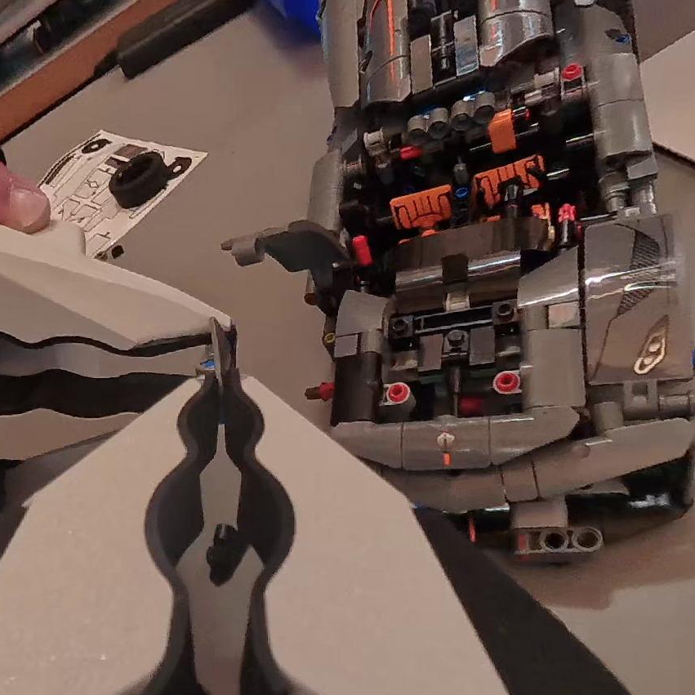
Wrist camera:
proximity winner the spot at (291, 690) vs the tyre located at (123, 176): spot at (291, 690)
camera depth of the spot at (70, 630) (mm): 67
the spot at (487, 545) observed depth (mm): 211
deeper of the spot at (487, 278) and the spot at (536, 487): spot at (487, 278)
